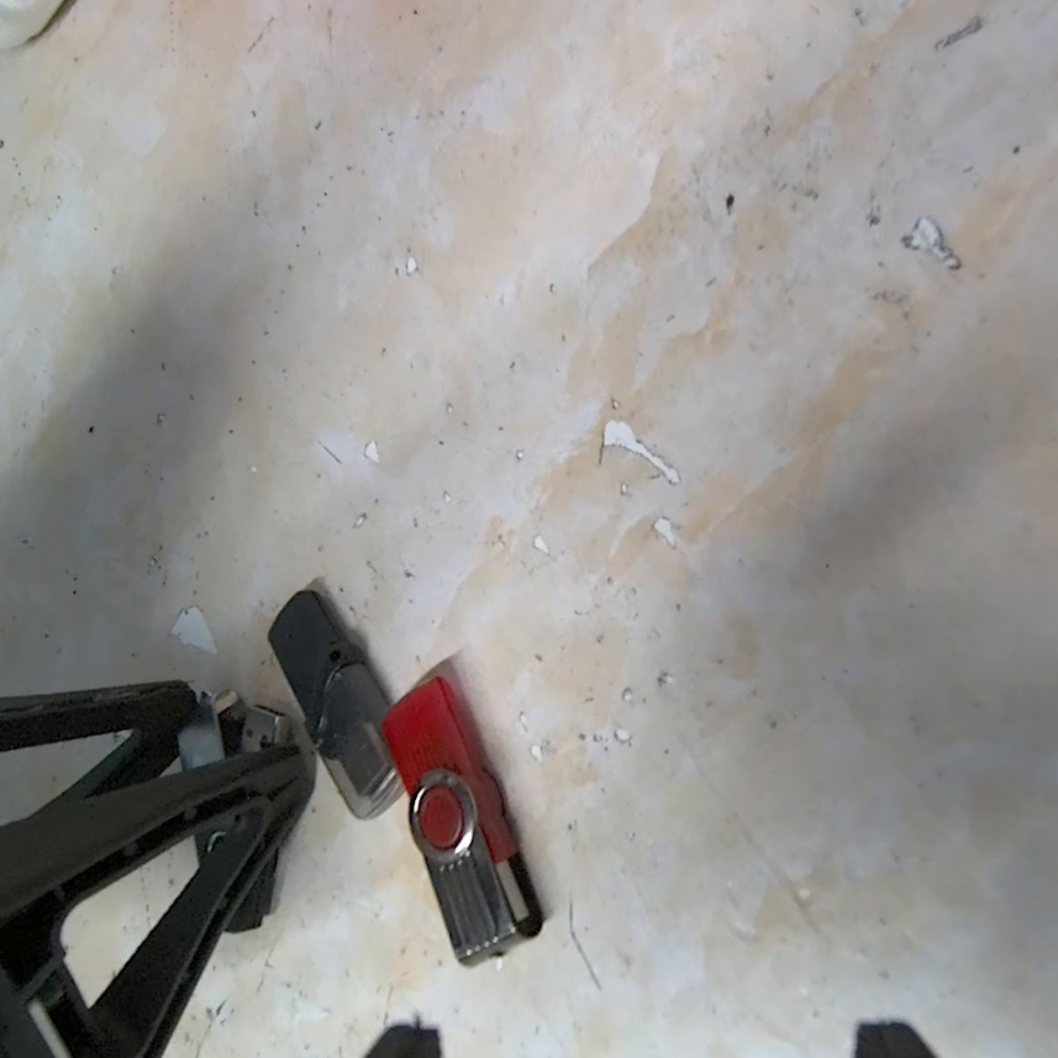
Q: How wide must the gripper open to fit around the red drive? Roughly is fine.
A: 2 cm wide.
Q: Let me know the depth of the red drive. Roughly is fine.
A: Close to 17 cm.
